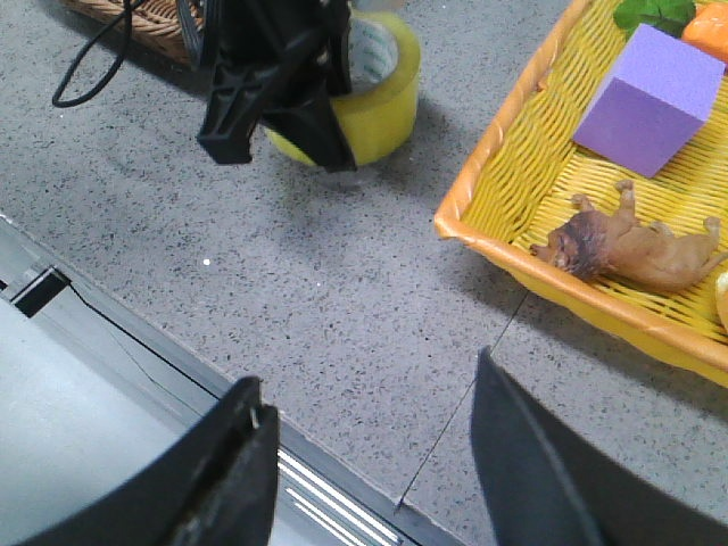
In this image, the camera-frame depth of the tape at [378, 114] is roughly 34.3 centimetres.
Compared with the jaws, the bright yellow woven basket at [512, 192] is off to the right.
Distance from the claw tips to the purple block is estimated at 30.6 centimetres.
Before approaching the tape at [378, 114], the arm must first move 0.6 centimetres right and 3.4 centimetres up.
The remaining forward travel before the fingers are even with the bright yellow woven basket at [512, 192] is 23.2 centimetres.
